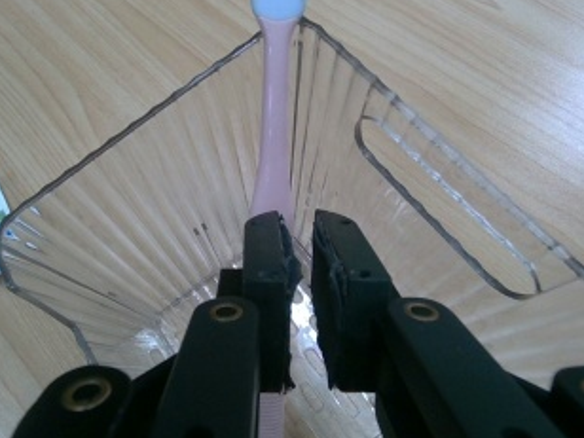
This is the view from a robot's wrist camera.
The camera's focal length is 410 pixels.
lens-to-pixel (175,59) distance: 24.3 cm
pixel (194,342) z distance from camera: 6.2 cm
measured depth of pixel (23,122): 22.4 cm
